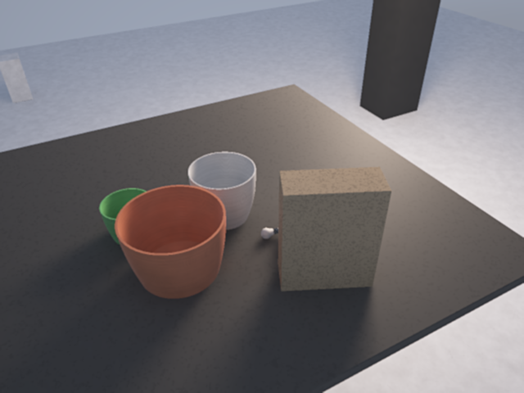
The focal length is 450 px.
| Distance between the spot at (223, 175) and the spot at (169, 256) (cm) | 36.2 |
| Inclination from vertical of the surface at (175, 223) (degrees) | 11 |
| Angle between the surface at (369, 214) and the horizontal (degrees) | 90 |
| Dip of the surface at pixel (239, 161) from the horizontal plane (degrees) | 88 |
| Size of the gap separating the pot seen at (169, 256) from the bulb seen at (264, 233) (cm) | 10.5 |
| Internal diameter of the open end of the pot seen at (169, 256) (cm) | 20.4 |
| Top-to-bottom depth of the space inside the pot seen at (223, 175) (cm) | 13.0 |
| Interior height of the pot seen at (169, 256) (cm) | 13.9 |
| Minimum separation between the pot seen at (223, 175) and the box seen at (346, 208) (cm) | 13.2 |
